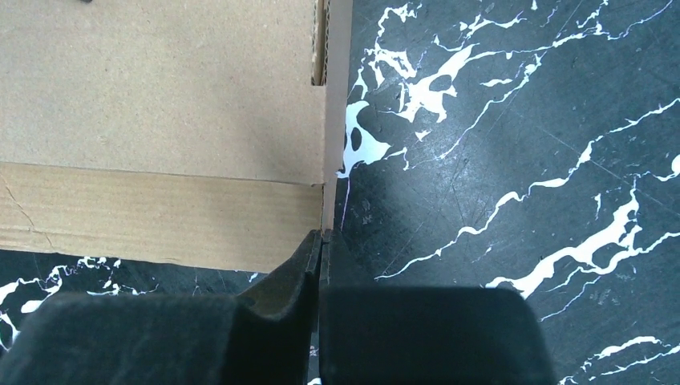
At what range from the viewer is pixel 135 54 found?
0.109 m

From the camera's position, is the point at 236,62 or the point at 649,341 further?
the point at 649,341

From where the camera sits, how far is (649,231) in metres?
0.150

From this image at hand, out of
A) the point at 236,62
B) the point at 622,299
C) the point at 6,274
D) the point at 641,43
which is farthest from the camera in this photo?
the point at 6,274

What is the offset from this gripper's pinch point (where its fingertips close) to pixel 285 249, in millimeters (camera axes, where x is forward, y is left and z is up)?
(15, 18, -7)

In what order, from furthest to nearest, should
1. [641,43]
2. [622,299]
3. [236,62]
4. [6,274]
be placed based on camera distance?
[6,274] → [622,299] → [641,43] → [236,62]

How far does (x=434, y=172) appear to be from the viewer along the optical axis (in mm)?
155

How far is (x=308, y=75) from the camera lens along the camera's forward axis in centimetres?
10.5

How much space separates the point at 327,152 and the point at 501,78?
0.085 meters

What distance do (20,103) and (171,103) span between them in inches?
2.09

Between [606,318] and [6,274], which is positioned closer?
[606,318]

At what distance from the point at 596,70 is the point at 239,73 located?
14.0 cm

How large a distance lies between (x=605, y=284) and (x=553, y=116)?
0.081m

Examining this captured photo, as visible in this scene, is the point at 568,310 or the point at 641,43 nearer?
the point at 641,43

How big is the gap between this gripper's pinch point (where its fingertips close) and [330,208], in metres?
0.014

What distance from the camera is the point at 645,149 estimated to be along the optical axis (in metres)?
0.144

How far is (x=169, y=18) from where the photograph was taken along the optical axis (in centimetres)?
10.5

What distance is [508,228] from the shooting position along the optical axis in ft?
0.514

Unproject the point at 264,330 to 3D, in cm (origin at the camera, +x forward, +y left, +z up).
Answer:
(4.5, 1.0, -1.8)

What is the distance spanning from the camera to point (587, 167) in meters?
0.148

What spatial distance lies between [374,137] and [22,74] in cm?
12.8

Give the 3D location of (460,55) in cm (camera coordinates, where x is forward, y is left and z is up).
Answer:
(14.4, -5.0, 5.9)

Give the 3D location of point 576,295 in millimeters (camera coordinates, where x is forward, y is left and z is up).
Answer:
(160, -110, -46)

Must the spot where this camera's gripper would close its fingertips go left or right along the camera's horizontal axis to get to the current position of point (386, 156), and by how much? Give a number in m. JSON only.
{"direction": "right", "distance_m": 0.029}

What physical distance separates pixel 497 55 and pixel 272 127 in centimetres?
10.0

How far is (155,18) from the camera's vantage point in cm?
10.6

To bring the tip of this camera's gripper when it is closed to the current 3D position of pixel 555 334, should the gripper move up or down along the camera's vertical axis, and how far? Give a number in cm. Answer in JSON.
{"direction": "down", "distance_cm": 4.8}
